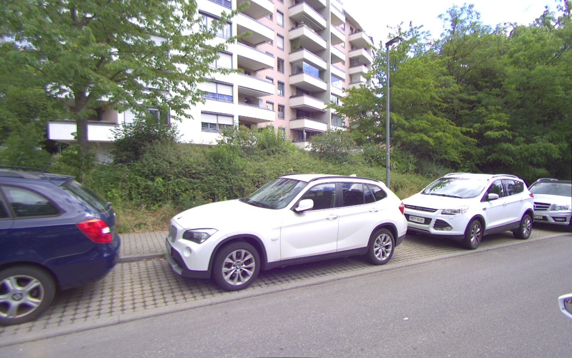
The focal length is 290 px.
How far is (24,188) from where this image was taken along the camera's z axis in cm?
309

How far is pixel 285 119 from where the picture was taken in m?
37.4

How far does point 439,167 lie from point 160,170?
13.5 m

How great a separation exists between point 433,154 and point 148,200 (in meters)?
15.0

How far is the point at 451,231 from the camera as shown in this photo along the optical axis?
6499 millimetres

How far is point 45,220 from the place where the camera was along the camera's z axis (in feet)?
10.3

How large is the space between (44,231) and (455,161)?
20079 millimetres

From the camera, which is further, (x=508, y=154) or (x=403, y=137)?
(x=508, y=154)

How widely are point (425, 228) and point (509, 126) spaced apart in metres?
15.2

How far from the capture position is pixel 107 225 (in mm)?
3558

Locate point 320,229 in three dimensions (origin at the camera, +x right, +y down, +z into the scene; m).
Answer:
(0.51, 0.73, 4.56)

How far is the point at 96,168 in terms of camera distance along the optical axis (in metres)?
7.77

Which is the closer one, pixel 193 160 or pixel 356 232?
pixel 356 232

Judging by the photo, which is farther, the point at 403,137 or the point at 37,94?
the point at 403,137

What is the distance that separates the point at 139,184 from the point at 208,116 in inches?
769

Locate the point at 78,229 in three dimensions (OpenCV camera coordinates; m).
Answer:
(-2.30, 0.51, 3.21)

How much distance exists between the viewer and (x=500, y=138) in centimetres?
1798

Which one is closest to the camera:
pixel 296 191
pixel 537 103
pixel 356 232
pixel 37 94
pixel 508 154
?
pixel 296 191

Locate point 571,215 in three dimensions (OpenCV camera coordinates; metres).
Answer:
(9.12, 1.07, 9.43)

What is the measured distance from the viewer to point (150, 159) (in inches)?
311

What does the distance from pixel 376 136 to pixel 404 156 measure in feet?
10.4

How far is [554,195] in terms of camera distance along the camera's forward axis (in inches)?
389

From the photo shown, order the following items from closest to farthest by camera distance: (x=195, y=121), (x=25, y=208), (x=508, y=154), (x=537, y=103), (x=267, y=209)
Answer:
(x=25, y=208) → (x=267, y=209) → (x=508, y=154) → (x=537, y=103) → (x=195, y=121)
